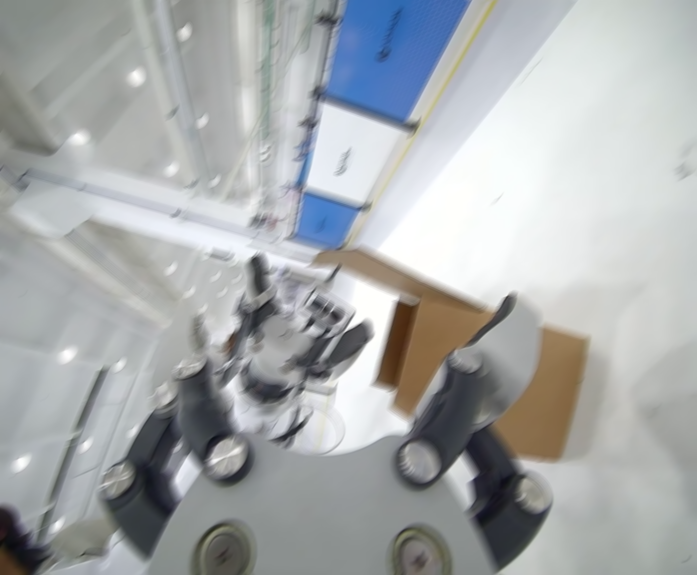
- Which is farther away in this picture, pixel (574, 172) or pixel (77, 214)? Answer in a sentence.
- Pixel (77, 214) is deeper.
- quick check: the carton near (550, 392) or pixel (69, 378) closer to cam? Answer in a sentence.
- The nearer one is the carton near (550, 392).
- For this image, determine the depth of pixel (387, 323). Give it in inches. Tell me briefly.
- Roughly 19 in from the viewpoint.
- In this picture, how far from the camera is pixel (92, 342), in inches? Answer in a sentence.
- That's 152 in.
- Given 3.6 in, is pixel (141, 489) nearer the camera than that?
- yes
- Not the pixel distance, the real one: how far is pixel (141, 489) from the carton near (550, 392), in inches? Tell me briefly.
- roughly 8 in
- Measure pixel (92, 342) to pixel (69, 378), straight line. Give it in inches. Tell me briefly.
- Approximately 22 in.
